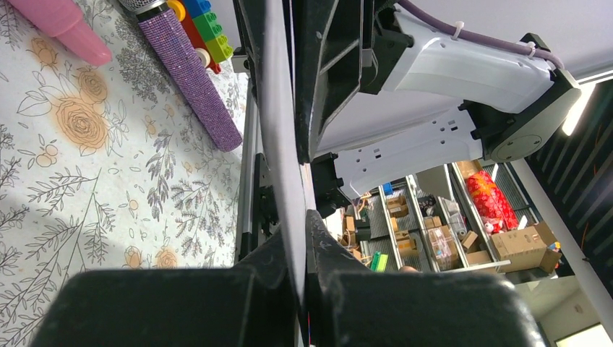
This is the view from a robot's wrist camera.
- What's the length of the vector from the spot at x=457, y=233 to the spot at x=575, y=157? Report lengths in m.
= 1.53
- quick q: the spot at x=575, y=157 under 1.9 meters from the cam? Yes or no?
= no
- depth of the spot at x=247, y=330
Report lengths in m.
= 0.04
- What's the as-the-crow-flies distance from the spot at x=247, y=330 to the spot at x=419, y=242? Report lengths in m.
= 4.21
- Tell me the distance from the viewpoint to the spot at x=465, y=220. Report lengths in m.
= 3.86
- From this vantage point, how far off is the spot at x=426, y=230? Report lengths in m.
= 3.86
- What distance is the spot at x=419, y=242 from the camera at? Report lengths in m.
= 3.91
